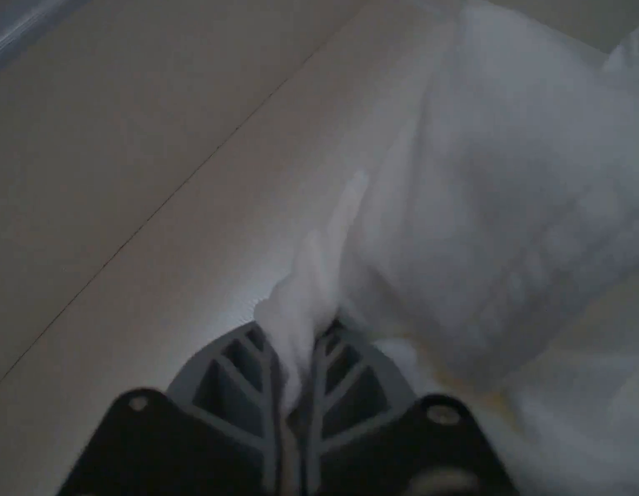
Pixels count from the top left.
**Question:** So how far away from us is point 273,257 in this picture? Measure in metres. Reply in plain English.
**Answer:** Close to 0.404 metres.

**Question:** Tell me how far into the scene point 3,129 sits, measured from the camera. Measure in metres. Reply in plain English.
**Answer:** I'd estimate 0.231 metres.

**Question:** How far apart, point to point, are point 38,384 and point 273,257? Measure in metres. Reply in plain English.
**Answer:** I get 0.261 metres.

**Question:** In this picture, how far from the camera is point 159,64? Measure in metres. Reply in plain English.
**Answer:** Estimated at 0.316 metres.

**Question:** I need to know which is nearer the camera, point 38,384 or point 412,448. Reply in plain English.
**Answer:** Point 412,448, it seems.

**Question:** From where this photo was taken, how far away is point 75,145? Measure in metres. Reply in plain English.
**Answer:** Point 75,145 sits about 0.290 metres away.

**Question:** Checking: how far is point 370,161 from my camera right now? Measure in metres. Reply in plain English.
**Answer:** The depth is 0.447 metres.

